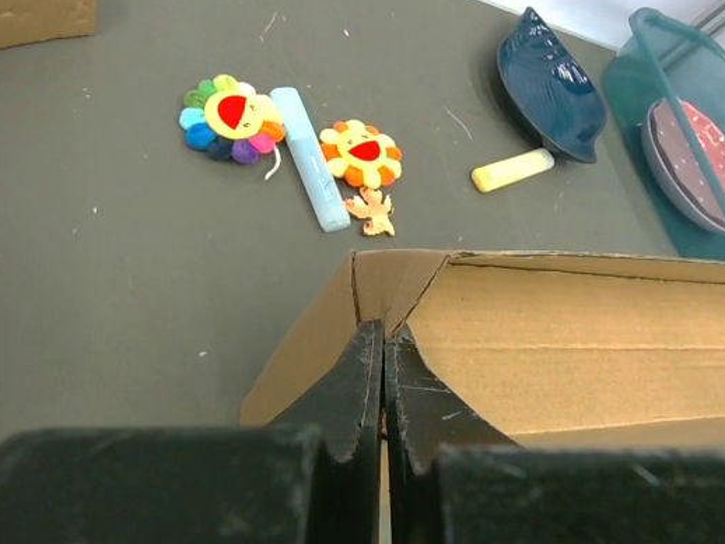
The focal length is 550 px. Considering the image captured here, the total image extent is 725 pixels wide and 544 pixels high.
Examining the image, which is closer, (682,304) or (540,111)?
(682,304)

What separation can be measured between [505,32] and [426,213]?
324 millimetres

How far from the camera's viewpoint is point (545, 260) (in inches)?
7.86

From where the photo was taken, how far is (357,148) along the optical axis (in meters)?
0.420

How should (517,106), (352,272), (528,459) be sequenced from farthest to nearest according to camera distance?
(517,106), (352,272), (528,459)

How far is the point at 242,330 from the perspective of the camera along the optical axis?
1.114ft

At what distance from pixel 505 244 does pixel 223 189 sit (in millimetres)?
253

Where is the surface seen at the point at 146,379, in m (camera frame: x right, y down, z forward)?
(-0.118, 0.059, 0.302)

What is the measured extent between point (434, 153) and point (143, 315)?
291 mm

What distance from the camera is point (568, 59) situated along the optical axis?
0.625m

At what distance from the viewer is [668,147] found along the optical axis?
63.5cm

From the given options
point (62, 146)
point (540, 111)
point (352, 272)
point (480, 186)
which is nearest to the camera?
point (352, 272)

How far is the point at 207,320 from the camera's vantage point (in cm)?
33.2

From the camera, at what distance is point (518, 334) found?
0.202 metres

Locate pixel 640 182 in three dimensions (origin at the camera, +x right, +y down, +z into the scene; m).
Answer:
(0.337, -0.109, 0.647)

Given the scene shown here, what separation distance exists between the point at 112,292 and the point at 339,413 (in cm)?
26.5

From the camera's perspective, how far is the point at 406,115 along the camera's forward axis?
0.494m

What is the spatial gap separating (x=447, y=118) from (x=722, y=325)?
1.087 ft

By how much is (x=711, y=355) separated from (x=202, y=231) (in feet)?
0.954

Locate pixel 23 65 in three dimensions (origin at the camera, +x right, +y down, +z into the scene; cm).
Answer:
(-21.1, -12.9, 34.2)

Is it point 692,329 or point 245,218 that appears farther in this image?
point 245,218

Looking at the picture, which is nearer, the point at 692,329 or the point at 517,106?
the point at 692,329

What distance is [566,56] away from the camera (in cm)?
62.5
